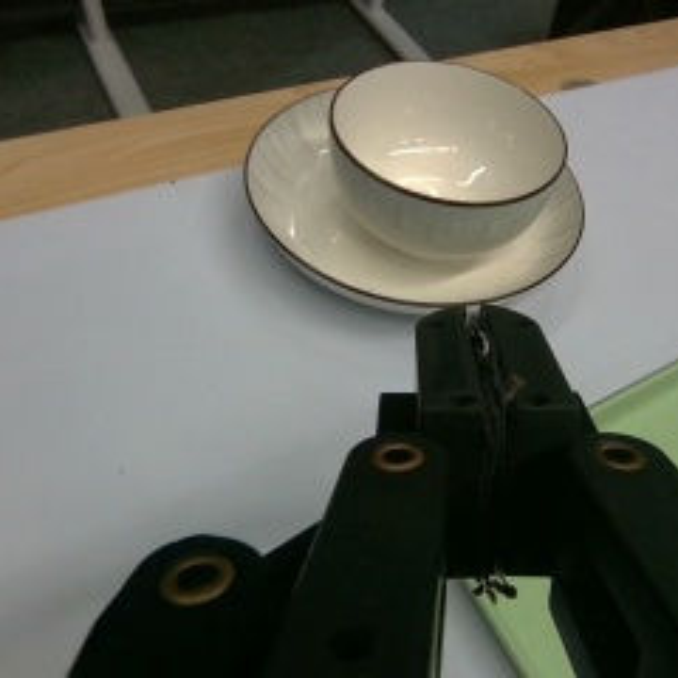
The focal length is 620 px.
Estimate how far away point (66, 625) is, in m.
0.205
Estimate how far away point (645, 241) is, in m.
0.375
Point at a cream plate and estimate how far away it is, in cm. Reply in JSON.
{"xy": [363, 269], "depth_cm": 31.1}
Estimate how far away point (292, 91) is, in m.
0.447
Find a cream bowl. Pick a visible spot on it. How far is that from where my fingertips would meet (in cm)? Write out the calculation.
Where the fingertips would meet: at (467, 380), depth ≈ 11.4 cm
Cream bowl: at (447, 137), depth ≈ 33.1 cm
Ahead = object depth - fingertip depth = 33.1 - 11.4 = 21.7 cm
Right of the fingertips ≈ 0.8 cm
Down from the fingertips ≈ -11.7 cm
Total distance = √(ahead² + right² + down²) = √(21.7² + 0.8² + (-11.7)²) = 24.7 cm
